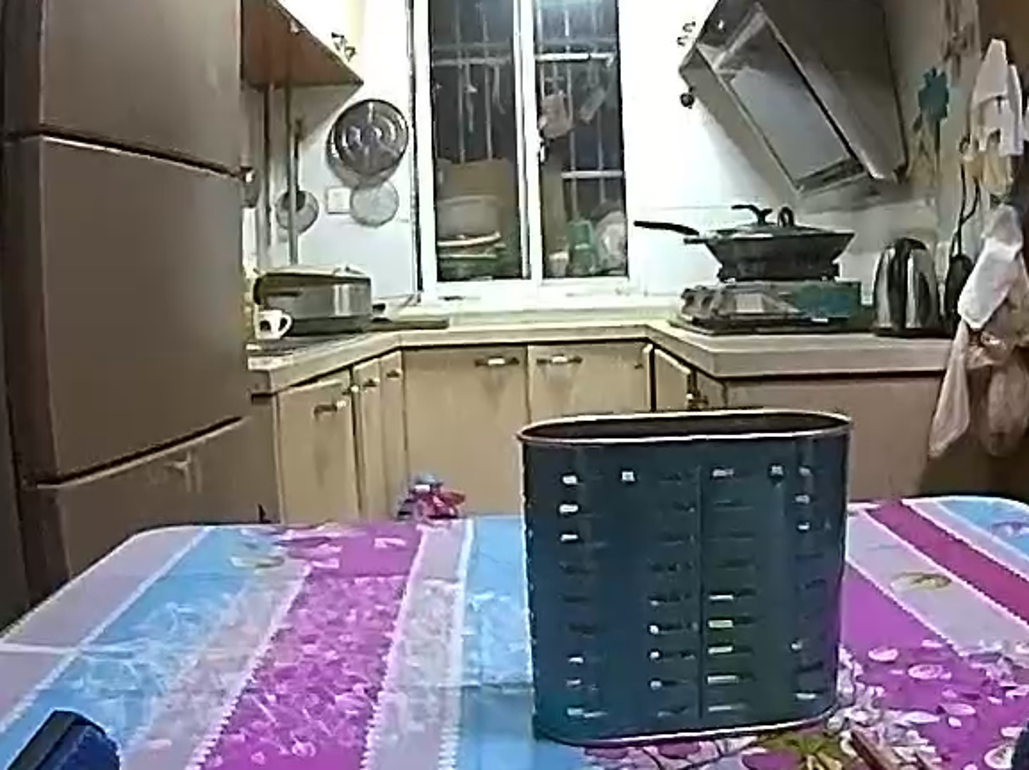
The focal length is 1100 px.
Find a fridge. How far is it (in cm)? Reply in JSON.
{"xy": [24, 327], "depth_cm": 99.3}
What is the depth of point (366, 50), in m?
3.739
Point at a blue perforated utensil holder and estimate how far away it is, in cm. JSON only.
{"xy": [676, 544], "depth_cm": 46.9}
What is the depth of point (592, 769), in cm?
45.5
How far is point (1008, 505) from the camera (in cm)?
90.3
